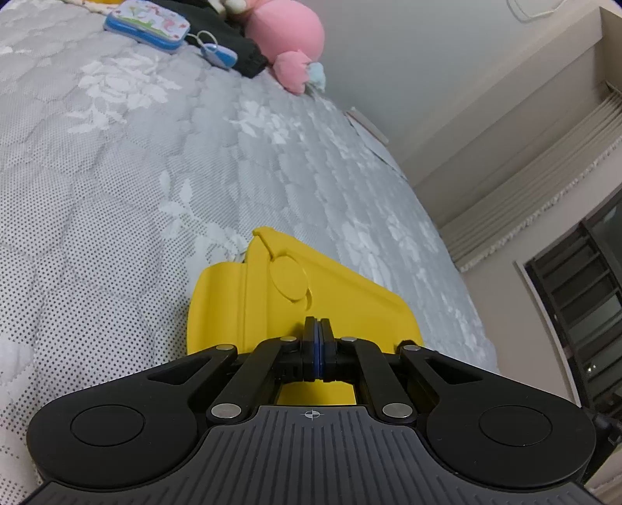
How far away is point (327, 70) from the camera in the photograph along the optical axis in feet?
3.223

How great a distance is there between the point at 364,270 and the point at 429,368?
32.0cm

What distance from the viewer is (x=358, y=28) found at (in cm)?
85.3

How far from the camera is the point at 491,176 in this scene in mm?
1532

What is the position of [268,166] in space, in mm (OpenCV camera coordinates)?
(-59, -121, 372)

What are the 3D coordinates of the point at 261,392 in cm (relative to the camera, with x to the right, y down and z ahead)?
(-1.4, 3.8, 7.4)

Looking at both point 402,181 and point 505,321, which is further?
point 505,321

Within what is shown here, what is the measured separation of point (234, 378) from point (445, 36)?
139.3 cm

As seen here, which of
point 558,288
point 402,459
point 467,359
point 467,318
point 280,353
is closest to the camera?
point 402,459

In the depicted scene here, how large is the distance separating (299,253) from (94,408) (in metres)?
0.145

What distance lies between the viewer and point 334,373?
0.341ft

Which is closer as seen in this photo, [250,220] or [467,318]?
[250,220]

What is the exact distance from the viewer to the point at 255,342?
0.124m

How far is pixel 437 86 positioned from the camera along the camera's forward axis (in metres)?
1.070

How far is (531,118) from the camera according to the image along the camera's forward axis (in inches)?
47.60

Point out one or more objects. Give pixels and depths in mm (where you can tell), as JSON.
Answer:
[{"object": "tin", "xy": [147, 23]}, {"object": "yellow case", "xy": [295, 295], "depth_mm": 163}]

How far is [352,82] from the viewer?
1.036m

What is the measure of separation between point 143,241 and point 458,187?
177.3cm
